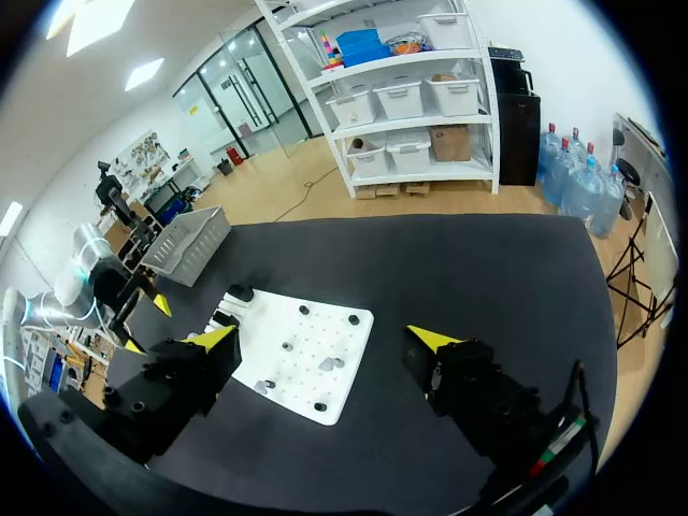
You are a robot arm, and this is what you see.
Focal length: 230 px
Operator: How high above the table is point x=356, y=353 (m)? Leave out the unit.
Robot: 0.000
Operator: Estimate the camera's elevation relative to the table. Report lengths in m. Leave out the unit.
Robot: 0.270
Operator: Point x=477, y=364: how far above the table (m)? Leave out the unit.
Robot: 0.187
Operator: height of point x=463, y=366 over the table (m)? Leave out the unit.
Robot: 0.189
